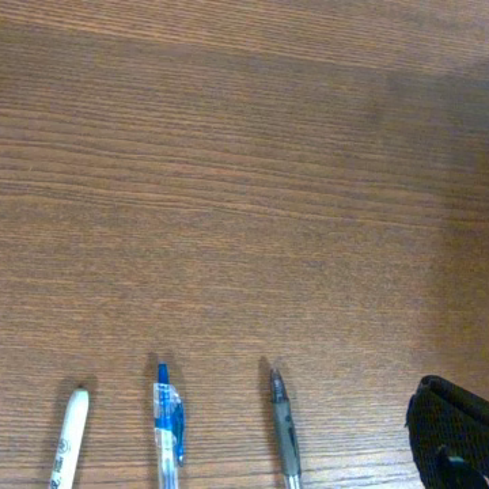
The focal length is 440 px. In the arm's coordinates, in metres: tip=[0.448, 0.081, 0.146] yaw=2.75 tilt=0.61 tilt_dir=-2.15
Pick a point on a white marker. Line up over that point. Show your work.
White marker: at (76, 406)
Going straight down, the gripper lands at: (166, 344)
Offset right in the picture ~ -0.047 m
Offset up in the picture ~ -0.031 m
Picture right, in the arm's axes = (cos(yaw), sin(yaw)) = (cos(2.75), sin(2.75)) = (-0.924, 0.382)
Picture up, in the arm's axes = (-sin(yaw), cos(yaw)) = (-0.382, -0.924)
Move = offset right * picture right + offset up * picture up = -0.047 * (-0.924, 0.382) + (-0.031) * (-0.382, -0.924) = (0.055, 0.011) m
New position = tip + move = (0.448, 0.081) + (0.055, 0.011) = (0.503, 0.092) m
Length of the move = sqrt(0.055**2 + 0.011**2) = 0.056 m
Already lined up (within 0.02 m)? 0.056 >= 0.02, so no
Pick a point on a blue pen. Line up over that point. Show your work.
Blue pen: at (167, 401)
Going straight down, the gripper lands at: (166, 344)
Offset right in the picture ~ 0.001 m
Offset up in the picture ~ -0.029 m
Picture right, in the arm's axes = (cos(yaw), sin(yaw)) = (cos(2.75), sin(2.75)) = (-0.924, 0.382)
Picture up, in the arm's axes = (-sin(yaw), cos(yaw)) = (-0.382, -0.924)
Move = offset right * picture right + offset up * picture up = 0.001 * (-0.924, 0.382) + (-0.029) * (-0.382, -0.924) = (0.010, 0.027) m
New position = tip + move = (0.448, 0.081) + (0.010, 0.027) = (0.458, 0.108) m
Length of the move = sqrt(0.010**2 + 0.027**2) = 0.029 m
Already lined up (within 0.02 m)? 0.029 >= 0.02, so no
